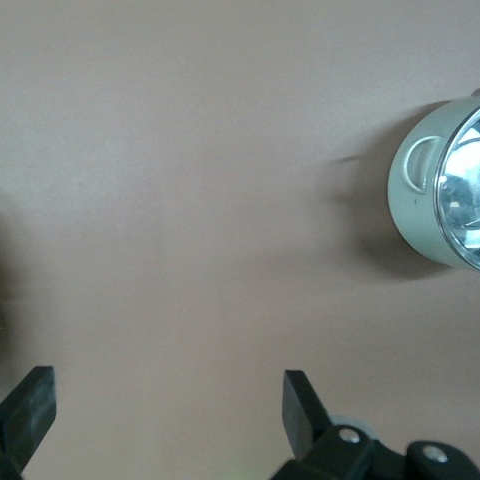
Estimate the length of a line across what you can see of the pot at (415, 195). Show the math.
Physical span ≈ 22.3 cm
Opposite edges: (449, 103), (449, 265)
Span in the image = 265 - 103 = 162 px
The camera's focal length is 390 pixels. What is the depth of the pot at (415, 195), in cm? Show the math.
Distance from the camera = focal length · physical span / span in the image = 390 · 22.3 / 162 = 53.7 cm
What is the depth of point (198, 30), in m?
0.57
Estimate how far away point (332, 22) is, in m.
0.57
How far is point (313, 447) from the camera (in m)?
0.10
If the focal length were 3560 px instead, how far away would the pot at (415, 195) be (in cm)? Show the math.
Distance from the camera = focal length · physical span / span in the image = 3560 · 22.3 / 162 = 490.0 cm
